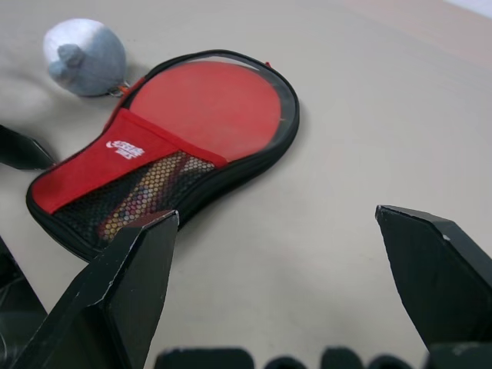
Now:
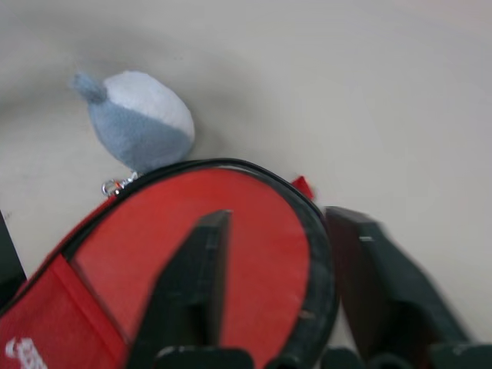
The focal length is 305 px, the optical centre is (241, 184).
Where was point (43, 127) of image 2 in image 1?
out of view
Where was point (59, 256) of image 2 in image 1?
moved
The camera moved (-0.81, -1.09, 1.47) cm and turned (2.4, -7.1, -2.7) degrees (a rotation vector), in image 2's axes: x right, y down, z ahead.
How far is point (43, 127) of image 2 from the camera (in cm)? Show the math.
Same point in image 1: out of view, so can't triangulate
Depth ~ 30.8 cm
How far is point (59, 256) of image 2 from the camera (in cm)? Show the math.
Same point in image 1: it moved, so can't triangulate
Depth ~ 21.4 cm
